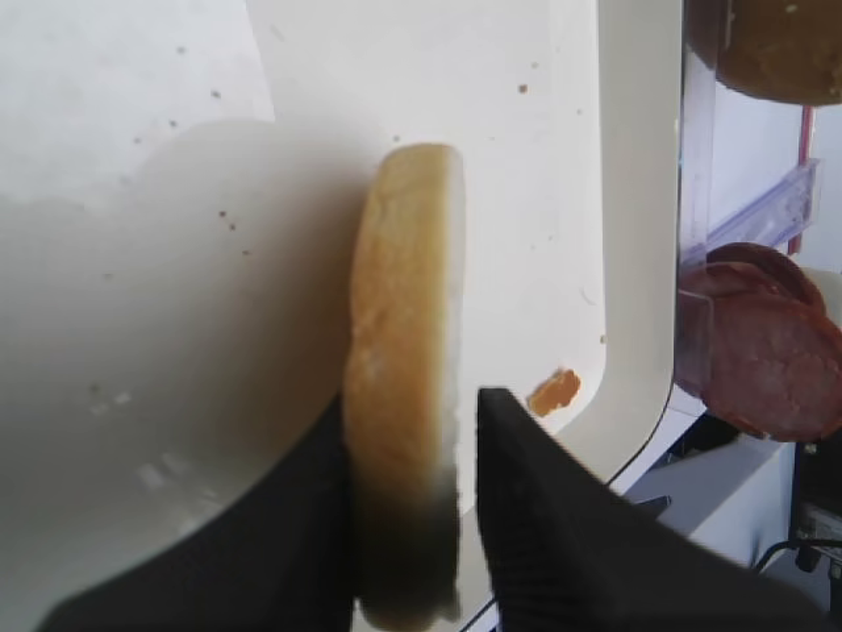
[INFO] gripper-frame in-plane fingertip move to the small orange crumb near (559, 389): right 2.0 in, down 2.0 in
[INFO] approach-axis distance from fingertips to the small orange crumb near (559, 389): 4.1 in
